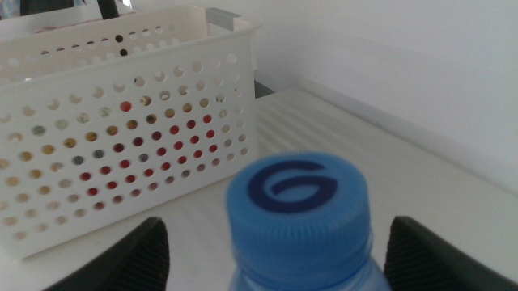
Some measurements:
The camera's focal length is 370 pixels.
the bottle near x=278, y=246 vertical alignment error from the gripper axis, hand camera (centimetres)	down: 8.2
TCP approach distance the bottle (centimetres)	11.2
